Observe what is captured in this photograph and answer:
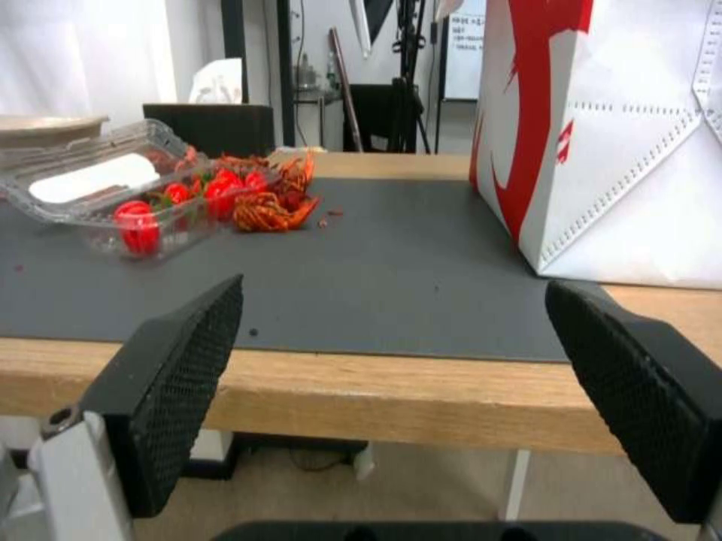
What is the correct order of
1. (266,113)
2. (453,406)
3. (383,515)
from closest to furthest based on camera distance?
(453,406)
(266,113)
(383,515)

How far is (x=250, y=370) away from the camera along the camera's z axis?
19.8cm

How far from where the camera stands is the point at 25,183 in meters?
0.34

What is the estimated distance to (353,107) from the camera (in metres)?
2.73

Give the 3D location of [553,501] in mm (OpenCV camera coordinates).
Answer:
(549, 502, 1064)

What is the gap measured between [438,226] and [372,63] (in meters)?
2.60

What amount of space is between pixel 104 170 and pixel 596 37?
0.47 meters

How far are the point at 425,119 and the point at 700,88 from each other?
99.36 inches

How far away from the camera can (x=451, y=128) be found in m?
2.72

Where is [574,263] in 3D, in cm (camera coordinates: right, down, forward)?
(15.8, -0.5, 27.6)

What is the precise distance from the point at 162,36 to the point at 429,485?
1121 mm

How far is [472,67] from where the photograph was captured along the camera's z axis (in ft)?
8.01

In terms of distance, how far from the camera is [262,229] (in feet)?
1.22

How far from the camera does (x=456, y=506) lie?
1.06 metres

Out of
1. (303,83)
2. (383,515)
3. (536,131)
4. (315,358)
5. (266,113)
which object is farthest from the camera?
(303,83)

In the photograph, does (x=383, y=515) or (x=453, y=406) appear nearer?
(x=453, y=406)

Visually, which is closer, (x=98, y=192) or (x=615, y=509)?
(x=98, y=192)

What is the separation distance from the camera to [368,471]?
45.12 inches

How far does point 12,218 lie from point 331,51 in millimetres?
2600

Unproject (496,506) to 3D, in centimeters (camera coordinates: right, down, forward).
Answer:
(38.5, 51.2, 106.5)

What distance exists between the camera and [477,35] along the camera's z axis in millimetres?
2389

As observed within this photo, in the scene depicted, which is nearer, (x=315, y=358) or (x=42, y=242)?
(x=315, y=358)

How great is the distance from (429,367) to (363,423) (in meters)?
0.04
